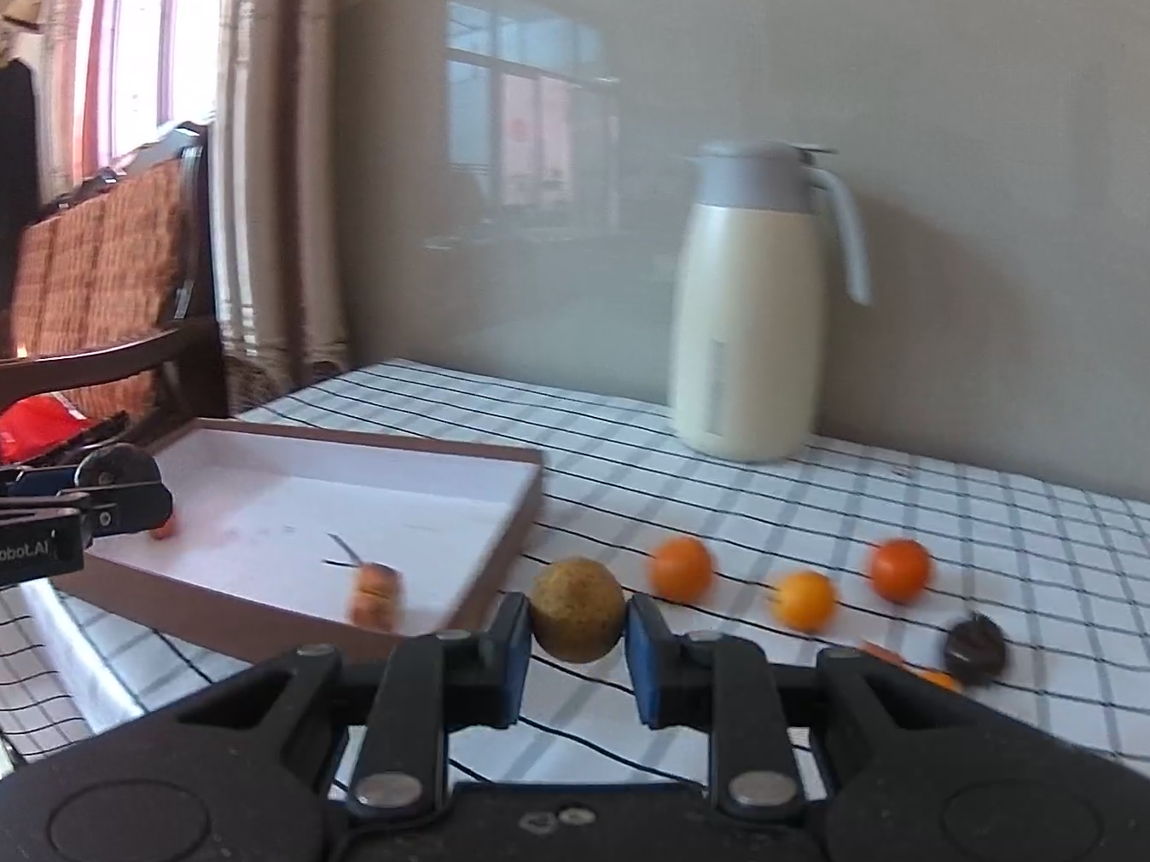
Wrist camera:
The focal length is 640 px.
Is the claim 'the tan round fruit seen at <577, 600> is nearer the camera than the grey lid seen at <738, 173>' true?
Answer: yes
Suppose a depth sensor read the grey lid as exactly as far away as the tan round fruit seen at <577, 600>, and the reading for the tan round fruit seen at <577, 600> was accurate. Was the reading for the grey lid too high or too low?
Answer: too low
